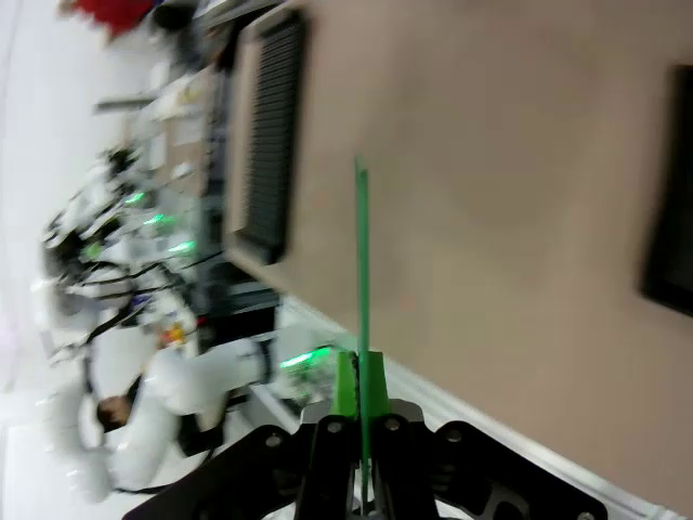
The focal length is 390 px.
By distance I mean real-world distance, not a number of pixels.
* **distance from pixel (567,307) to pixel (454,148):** 0.212 meters
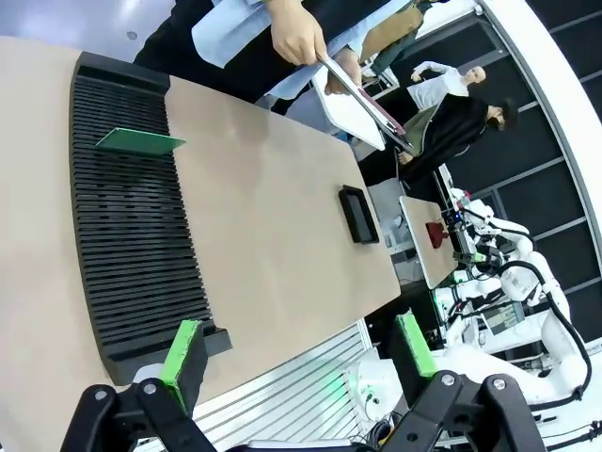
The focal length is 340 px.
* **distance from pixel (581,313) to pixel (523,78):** 3.222 meters
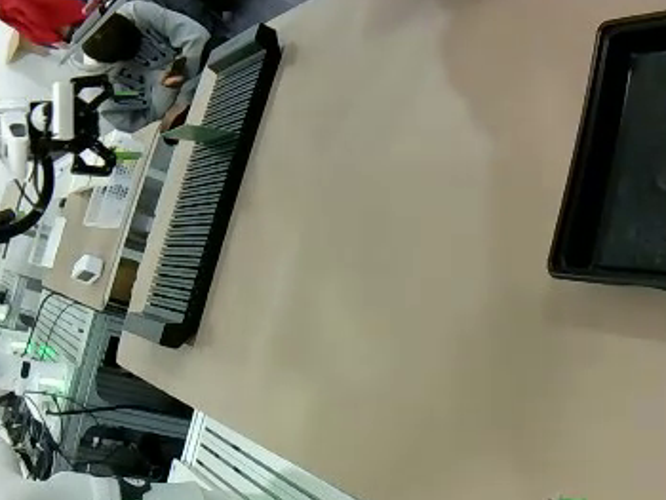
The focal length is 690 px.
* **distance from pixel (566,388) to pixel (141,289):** 0.838 meters
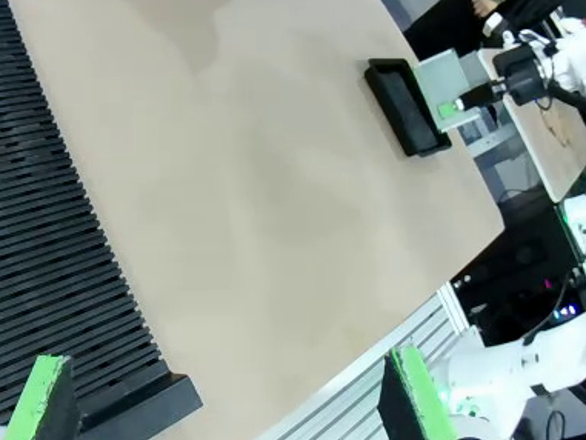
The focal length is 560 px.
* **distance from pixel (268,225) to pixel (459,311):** 0.662 meters
